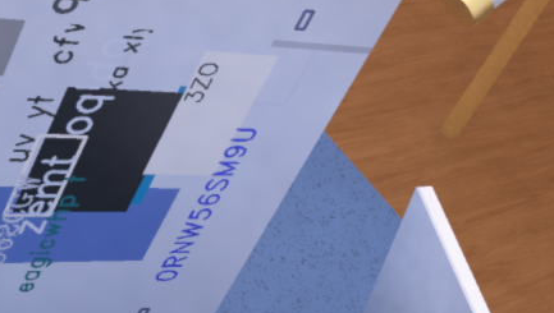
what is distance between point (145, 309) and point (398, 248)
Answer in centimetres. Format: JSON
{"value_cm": 13.7}
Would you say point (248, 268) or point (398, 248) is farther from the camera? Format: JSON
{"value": "point (248, 268)"}
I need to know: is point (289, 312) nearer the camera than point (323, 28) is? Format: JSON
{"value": false}
